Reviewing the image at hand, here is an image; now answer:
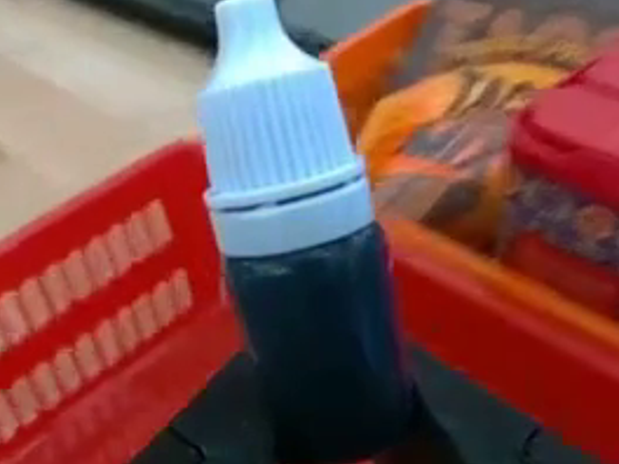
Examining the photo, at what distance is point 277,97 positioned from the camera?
0.257ft

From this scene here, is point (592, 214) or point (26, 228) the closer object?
point (592, 214)

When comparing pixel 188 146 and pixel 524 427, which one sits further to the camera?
pixel 188 146

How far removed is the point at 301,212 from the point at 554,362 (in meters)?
0.102

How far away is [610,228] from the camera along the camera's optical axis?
0.160 metres

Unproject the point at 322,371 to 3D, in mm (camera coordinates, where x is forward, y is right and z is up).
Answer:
(80, 1, -15)

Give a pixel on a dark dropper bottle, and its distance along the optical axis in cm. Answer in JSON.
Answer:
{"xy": [301, 254], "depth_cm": 7.8}

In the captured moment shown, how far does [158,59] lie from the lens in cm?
38.0

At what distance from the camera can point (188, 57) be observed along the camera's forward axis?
0.380 metres

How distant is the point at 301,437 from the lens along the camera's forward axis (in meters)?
0.081

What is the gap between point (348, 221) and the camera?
79 millimetres

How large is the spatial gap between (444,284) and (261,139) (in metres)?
0.103

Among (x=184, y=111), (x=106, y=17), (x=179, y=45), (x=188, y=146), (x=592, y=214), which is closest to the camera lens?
(x=592, y=214)

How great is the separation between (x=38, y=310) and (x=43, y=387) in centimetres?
2.3

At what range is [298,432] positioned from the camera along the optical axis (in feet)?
0.266

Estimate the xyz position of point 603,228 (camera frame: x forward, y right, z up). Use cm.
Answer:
(16.1, 6.0, 0.1)

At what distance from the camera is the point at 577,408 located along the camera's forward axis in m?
0.161

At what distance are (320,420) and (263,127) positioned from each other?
0.103 ft
